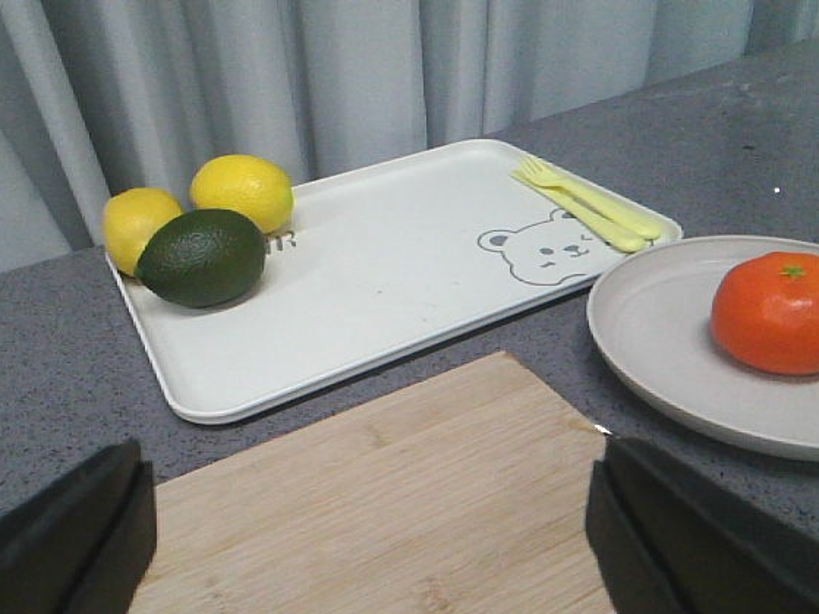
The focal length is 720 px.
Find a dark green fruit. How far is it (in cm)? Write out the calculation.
Location: (202, 260)
Opposite edges: (139, 258), (264, 258)
Size in the image = 264 - 139 = 125 px
Physical size ≈ 8.2 cm
Distance from the camera = focal length × physical size / size in the image = 720 × 8.2 / 125 = 47.2 cm
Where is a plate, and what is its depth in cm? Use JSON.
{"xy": [649, 304], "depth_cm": 46.9}
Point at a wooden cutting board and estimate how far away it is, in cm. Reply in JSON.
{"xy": [391, 553], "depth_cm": 30.8}
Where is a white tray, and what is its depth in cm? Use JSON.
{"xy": [408, 252], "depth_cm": 55.4}
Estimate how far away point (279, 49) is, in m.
0.622
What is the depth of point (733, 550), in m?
0.078
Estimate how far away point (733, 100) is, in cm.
78.1
